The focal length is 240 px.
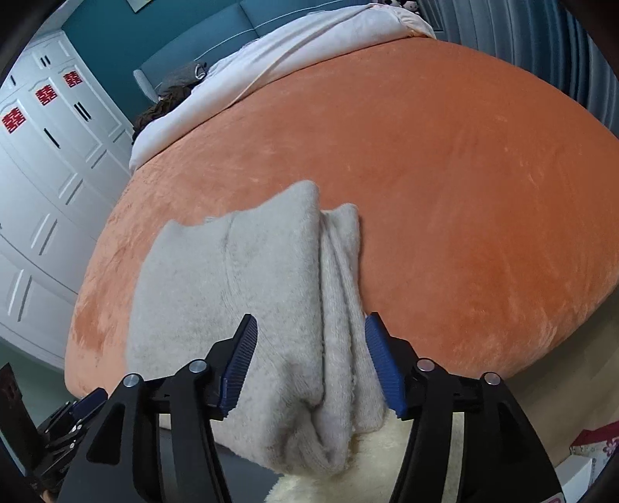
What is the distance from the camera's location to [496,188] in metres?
0.20

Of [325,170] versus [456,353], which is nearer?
[456,353]

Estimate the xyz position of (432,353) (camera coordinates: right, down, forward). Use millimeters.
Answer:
(91, 70, 156)

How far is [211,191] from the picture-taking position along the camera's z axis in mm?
401

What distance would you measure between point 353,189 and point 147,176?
842 millimetres

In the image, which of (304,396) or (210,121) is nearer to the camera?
(304,396)

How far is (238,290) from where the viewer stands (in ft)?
0.65

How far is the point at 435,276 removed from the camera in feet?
0.60

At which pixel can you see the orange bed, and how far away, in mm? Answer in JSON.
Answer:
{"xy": [464, 194], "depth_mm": 212}

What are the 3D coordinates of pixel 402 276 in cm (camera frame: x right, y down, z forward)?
(7.8, 1.3, 19.6)

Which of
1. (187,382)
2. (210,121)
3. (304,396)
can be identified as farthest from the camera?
(210,121)

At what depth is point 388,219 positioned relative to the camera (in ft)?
0.75

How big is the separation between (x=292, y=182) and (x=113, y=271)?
1.559 feet

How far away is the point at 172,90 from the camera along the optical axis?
0.91m

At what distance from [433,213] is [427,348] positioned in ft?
0.43

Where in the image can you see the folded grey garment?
(248, 310)

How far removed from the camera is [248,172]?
382 mm

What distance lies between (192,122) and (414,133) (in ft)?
2.99

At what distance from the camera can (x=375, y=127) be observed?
32.9cm
